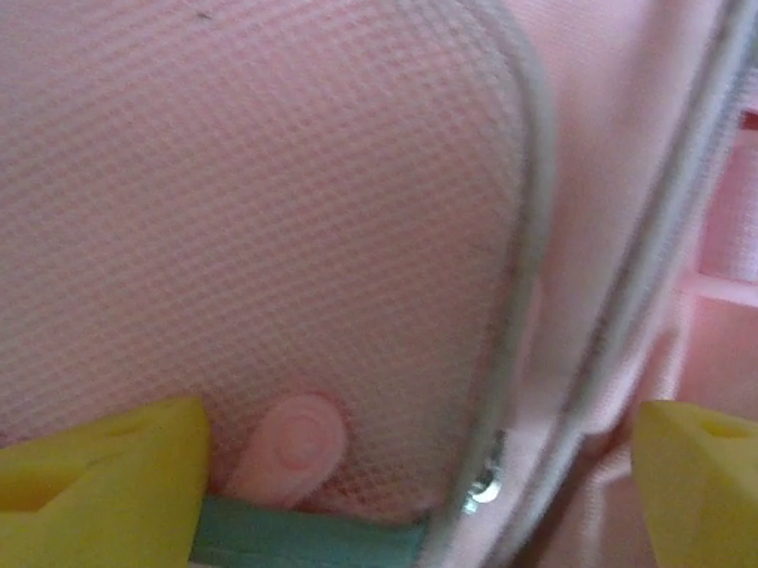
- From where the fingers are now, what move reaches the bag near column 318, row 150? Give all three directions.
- left by 2cm, up by 4cm, forward by 2cm
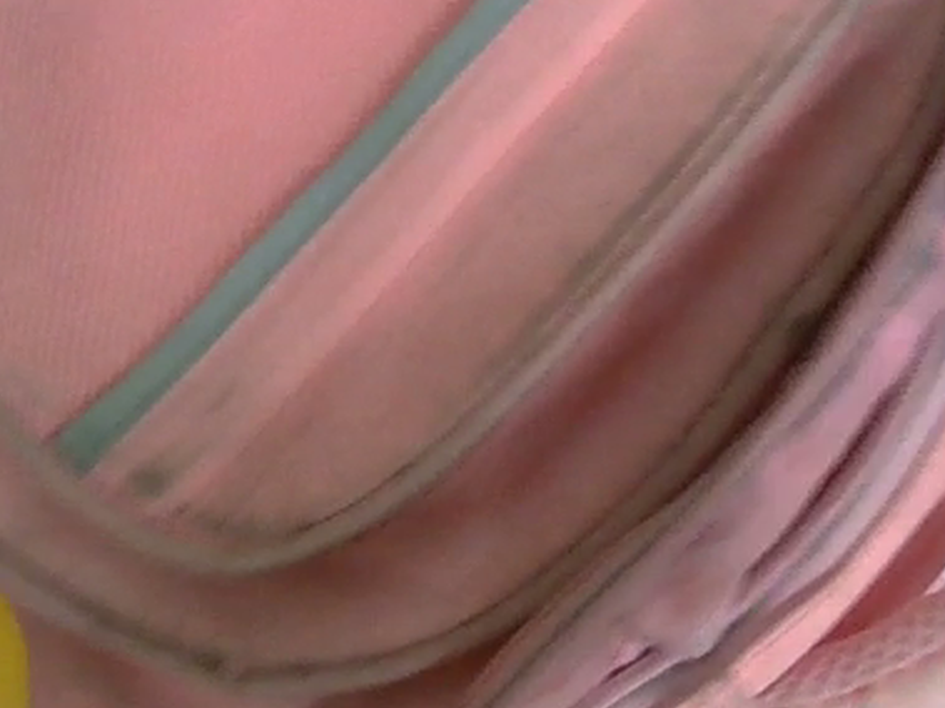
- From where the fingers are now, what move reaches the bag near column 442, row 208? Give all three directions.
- left by 1cm, up by 0cm, forward by 10cm
